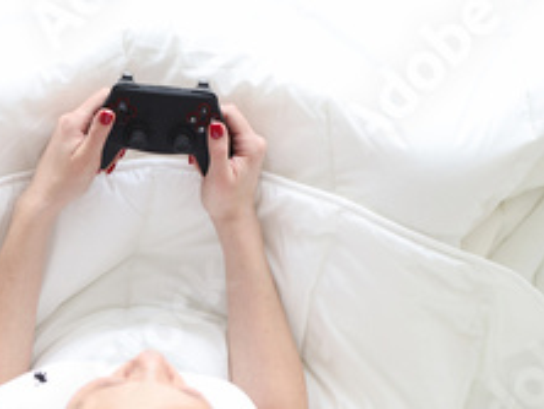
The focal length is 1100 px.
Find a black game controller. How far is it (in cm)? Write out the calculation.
Location: (160, 121)
Edges: (104, 106), (221, 118)
Span in pixels = √((221 - 104)² + (118 - 106)²) = 118 px
Physical span ≈ 15.0 cm
Distance = focal length · physical span / span in pixels = 1100 · 15.0 / 118 = 139.8 cm
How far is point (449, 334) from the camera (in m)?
1.478
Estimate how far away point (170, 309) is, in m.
1.535
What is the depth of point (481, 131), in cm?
141.2
